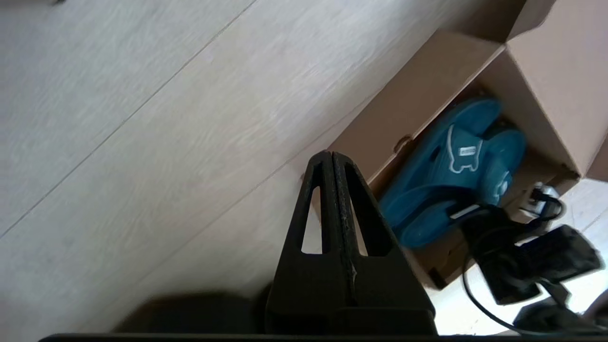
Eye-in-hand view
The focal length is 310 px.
* **Euclidean the shoes @ <447, 171>–the surface at <118, 198>:** 494 millimetres.
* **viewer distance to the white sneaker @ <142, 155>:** No white sneaker visible.
